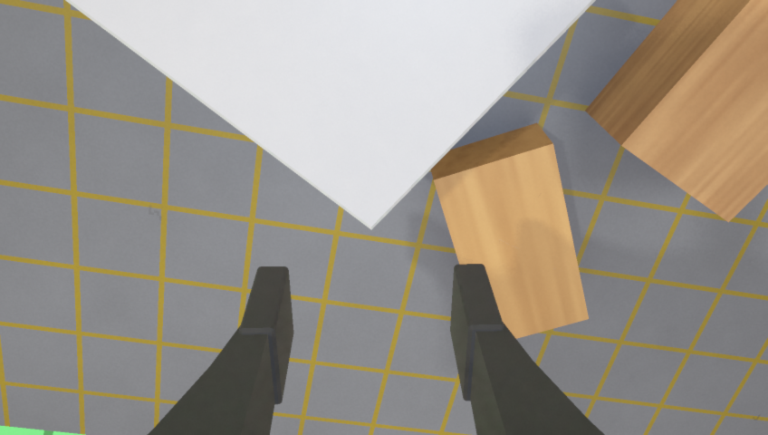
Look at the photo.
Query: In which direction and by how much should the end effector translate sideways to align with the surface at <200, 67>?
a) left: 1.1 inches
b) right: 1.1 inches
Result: a
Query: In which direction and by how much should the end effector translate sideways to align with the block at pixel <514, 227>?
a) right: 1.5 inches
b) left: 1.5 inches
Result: a
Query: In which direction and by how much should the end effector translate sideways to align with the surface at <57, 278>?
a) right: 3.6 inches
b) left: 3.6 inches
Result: b
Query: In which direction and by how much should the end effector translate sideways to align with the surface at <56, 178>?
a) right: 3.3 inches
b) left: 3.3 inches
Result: b
